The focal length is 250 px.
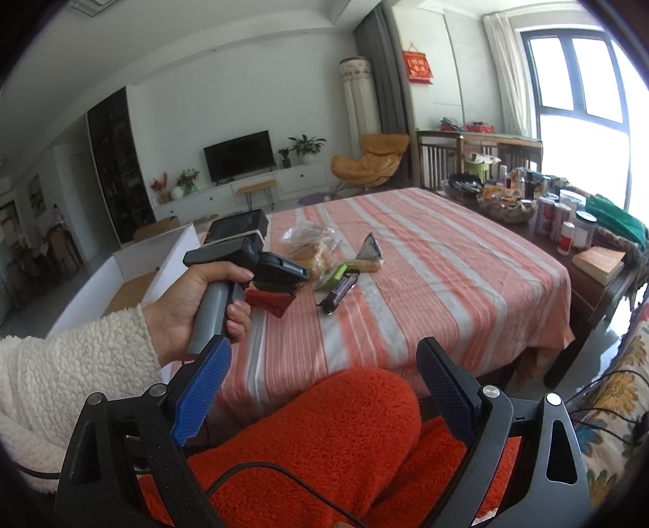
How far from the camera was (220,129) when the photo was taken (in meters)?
2.626

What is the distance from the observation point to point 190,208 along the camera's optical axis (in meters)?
2.830

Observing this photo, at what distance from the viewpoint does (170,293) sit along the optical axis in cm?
21.4

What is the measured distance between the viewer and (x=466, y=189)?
0.892m

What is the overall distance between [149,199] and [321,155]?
237.5cm

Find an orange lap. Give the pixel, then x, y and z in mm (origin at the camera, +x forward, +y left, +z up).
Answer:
(325, 439), at (177, -4, -144)

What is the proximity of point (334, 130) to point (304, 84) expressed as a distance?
74.7 cm

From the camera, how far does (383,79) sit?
2.171 m

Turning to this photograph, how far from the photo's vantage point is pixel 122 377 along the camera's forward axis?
156mm

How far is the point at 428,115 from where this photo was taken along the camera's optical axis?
7.046 feet

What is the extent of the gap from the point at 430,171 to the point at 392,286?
235.2cm

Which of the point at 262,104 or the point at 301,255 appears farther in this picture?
the point at 262,104

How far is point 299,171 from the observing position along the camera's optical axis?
113.68 inches

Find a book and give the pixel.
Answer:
(600,260)

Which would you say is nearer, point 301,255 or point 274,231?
point 301,255

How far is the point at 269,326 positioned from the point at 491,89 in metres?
3.686

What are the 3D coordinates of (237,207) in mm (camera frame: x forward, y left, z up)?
(2928, 1029, 759)

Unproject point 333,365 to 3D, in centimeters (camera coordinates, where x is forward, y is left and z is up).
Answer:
(29.3, -1.5, -11.9)

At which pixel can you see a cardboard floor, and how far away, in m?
(126, 293), 0.543 m

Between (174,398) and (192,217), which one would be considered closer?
(174,398)
